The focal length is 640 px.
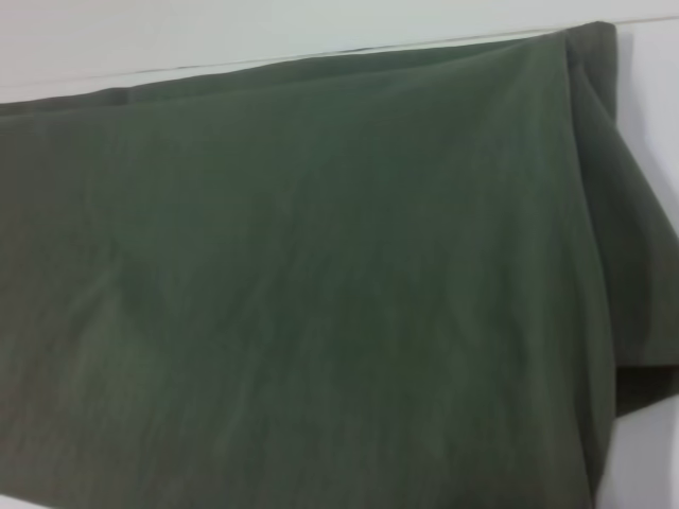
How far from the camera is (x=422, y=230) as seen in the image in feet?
0.883

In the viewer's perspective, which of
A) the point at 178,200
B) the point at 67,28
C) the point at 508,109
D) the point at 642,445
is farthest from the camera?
the point at 67,28

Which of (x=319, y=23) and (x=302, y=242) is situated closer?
(x=302, y=242)

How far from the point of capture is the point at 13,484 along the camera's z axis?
0.942ft

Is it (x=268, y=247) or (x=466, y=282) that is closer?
(x=466, y=282)

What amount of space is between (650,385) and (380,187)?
0.136 metres

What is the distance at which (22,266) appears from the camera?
1.153 feet

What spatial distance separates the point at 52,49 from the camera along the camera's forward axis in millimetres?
449

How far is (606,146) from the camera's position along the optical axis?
25.2cm

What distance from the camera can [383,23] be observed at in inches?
13.55

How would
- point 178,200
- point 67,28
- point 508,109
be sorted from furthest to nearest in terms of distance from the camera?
point 67,28 > point 178,200 > point 508,109

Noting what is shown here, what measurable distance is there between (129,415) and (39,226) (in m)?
0.141

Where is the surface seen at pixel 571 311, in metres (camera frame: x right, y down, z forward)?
(0.080, 0.019, 0.230)

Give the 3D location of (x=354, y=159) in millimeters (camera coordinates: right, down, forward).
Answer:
(4, -46, 304)

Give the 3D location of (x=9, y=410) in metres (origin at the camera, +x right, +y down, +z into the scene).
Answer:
(-0.160, 0.073, 0.307)

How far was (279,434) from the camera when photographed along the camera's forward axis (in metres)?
0.251

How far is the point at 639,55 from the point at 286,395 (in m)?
0.206

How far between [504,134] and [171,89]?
0.204m

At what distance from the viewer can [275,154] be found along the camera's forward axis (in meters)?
0.325

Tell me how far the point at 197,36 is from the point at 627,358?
0.308m

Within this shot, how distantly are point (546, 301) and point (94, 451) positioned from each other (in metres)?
0.198

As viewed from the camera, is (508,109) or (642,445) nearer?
(642,445)

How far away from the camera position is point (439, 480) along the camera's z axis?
0.728 feet
